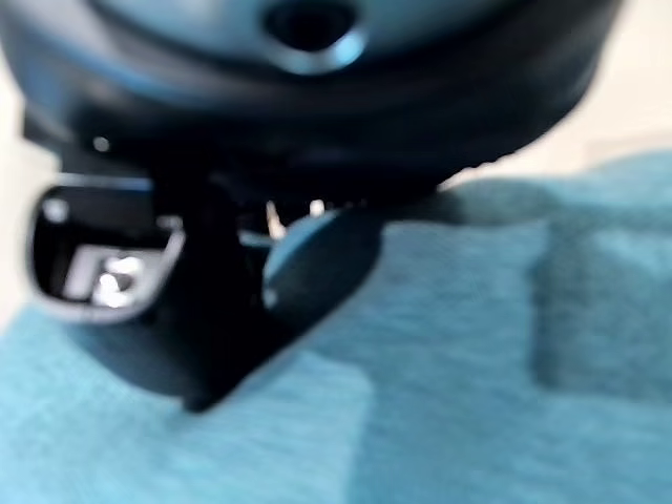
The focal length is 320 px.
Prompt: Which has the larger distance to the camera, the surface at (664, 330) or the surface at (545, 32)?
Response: surface at (664, 330)

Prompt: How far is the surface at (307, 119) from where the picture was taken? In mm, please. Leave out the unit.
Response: 53

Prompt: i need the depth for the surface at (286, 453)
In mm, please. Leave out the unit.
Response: 68

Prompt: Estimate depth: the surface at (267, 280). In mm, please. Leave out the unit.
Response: 92

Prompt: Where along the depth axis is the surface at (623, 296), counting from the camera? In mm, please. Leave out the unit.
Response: 79

